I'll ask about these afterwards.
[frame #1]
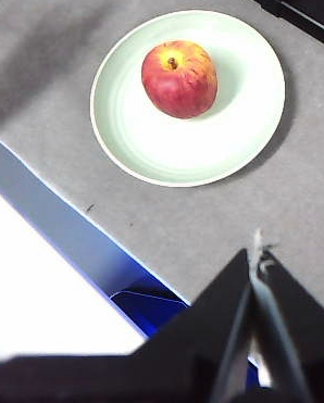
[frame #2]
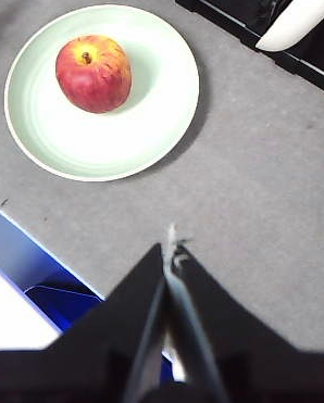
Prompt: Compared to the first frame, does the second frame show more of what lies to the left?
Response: no

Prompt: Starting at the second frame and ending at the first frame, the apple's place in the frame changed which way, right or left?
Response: right

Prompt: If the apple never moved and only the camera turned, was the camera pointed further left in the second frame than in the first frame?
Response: no

